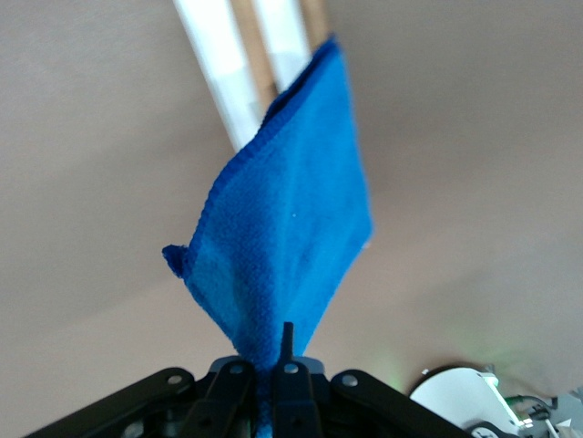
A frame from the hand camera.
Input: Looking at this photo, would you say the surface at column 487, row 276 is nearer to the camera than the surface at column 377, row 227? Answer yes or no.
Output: no
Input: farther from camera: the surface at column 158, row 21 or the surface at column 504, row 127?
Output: surface at column 504, row 127
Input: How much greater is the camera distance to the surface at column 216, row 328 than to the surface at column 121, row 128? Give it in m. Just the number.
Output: 0.128
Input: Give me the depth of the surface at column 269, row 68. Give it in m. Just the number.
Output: 0.307
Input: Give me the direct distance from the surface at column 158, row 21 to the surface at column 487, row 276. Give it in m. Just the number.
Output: 0.500
